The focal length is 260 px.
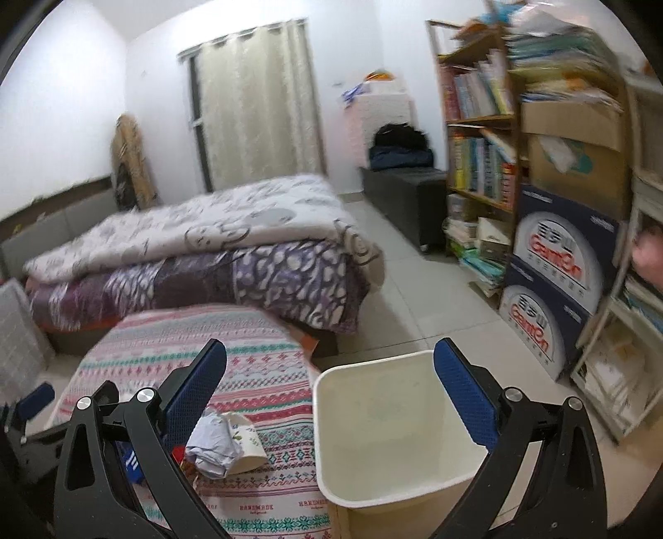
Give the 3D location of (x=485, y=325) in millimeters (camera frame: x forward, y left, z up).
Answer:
(747, -527, -186)

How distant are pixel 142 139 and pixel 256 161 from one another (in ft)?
4.926

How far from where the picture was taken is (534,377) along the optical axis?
0.530 metres

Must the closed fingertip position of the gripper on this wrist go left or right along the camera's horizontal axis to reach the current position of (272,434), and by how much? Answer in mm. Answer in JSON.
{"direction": "left", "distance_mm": 73}

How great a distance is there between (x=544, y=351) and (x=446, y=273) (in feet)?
1.880

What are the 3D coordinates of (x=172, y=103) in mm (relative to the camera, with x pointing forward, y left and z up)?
(1928, 1741, 1821)

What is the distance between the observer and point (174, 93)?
6.132 feet

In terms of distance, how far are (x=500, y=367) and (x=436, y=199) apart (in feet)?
2.703

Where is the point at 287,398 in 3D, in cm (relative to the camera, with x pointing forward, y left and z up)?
(30.5, 5.8, -16.8)

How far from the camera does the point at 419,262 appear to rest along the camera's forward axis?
110.5 cm

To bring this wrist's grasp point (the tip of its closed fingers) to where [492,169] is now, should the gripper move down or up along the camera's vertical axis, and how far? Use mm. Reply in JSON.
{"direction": "up", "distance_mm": 427}

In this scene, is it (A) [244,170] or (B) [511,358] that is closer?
(B) [511,358]

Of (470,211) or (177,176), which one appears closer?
(470,211)

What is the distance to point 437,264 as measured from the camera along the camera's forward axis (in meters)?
1.091

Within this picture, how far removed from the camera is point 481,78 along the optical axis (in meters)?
0.636

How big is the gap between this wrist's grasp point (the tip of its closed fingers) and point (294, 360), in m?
0.258

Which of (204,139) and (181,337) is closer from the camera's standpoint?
(181,337)

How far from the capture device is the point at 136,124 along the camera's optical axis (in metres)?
1.739

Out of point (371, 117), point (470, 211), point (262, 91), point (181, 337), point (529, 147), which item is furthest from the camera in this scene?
point (262, 91)

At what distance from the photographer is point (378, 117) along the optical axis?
173.1 centimetres

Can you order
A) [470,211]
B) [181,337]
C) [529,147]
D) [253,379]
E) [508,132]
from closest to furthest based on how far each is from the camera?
[253,379]
[181,337]
[529,147]
[508,132]
[470,211]

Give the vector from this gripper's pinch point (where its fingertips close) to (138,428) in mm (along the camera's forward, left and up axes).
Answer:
(-85, 54, -7)

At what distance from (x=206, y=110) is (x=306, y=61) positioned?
1125 millimetres

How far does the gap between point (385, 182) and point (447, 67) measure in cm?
86.9

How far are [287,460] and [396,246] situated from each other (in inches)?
44.48

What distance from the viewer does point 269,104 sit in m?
2.077

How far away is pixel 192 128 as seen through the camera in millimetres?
2139
